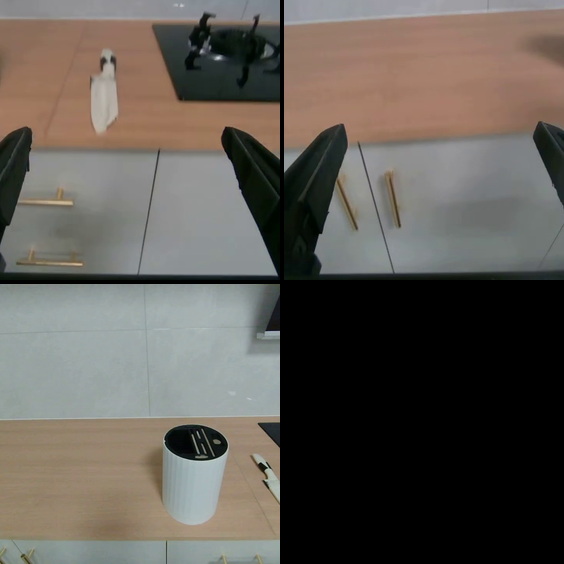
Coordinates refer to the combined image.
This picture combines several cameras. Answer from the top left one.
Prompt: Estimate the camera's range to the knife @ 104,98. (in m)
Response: The knife @ 104,98 is at a depth of 0.38 m.

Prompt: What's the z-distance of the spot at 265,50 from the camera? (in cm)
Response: Along the camera's viewing axis, the spot at 265,50 is 60 cm out.

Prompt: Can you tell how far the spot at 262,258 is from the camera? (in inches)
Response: The spot at 262,258 is at a depth of 28 in.

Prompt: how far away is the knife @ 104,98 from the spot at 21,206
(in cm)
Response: The real-world distance between the spot at 21,206 and the knife @ 104,98 is approximately 26 cm.

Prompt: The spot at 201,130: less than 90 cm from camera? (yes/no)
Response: Yes

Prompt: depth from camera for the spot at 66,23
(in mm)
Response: The camera is separated from the spot at 66,23 by 712 mm.

